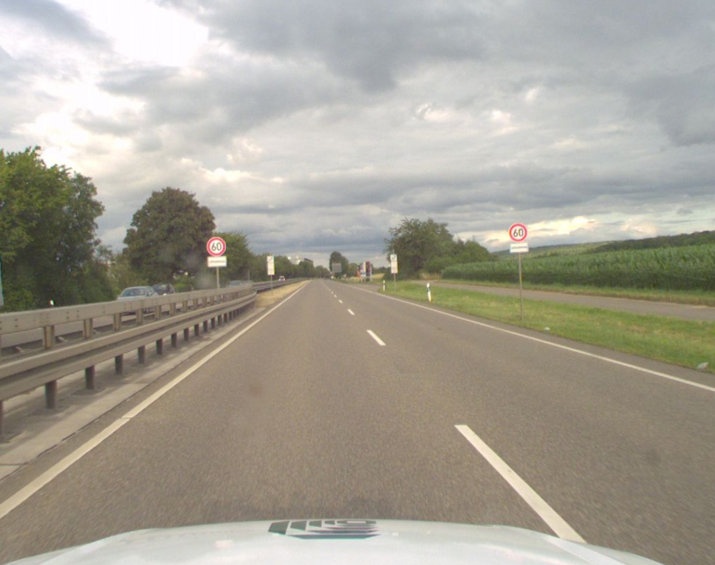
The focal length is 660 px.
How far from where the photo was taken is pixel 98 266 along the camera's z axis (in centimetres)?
5475

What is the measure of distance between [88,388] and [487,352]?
24.2 feet

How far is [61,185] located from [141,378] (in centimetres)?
3488

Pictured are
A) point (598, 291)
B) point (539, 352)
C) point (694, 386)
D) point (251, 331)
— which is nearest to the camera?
point (694, 386)

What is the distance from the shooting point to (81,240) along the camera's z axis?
46.3 meters

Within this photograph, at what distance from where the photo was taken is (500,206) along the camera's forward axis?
21.6m

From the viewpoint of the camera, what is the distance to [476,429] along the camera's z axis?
21.6 ft

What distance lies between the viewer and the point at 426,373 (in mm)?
10152

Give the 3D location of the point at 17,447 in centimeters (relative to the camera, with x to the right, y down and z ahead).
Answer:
(-313, 149, 585)

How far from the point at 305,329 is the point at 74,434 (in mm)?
12537

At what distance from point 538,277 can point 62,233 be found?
3349 centimetres

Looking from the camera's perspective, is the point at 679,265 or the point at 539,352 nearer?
the point at 539,352

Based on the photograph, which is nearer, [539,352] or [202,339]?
[539,352]

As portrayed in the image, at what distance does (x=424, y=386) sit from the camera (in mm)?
9043

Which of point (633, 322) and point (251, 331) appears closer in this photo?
point (251, 331)

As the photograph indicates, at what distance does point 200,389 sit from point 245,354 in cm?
405

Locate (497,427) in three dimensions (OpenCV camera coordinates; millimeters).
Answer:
(1338, 1395, 6591)

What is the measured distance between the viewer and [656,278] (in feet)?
97.6

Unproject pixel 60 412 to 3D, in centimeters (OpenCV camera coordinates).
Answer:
(-344, 147, 737)

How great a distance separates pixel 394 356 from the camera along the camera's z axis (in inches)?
484

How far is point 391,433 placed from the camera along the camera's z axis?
6.36 meters

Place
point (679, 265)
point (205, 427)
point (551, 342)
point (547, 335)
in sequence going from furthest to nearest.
1. point (679, 265)
2. point (547, 335)
3. point (551, 342)
4. point (205, 427)

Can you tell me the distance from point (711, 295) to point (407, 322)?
11643mm
